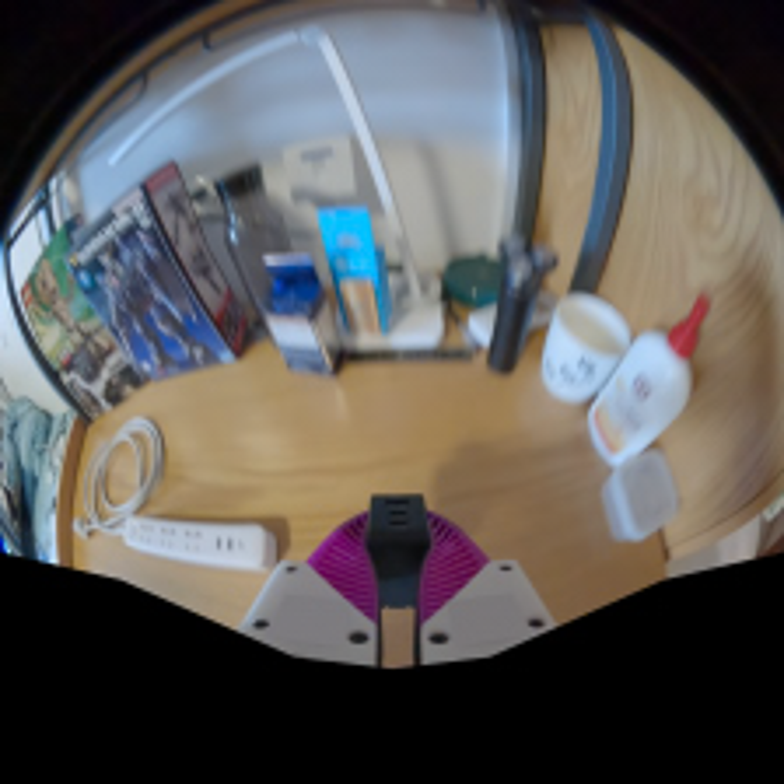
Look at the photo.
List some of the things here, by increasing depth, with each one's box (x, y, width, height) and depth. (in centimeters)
1. white power strip: [122, 514, 154, 56]; 23.2 cm
2. clear glass bottle: [214, 164, 76, 158]; 26.5 cm
3. white paper cup: [542, 294, 88, 108]; 27.0 cm
4. light blue box: [318, 206, 74, 126]; 28.3 cm
5. game case: [144, 161, 104, 193]; 33.4 cm
6. white desk lamp: [108, 24, 336, 326]; 38.3 cm
7. dark green round container: [444, 256, 56, 56]; 40.4 cm

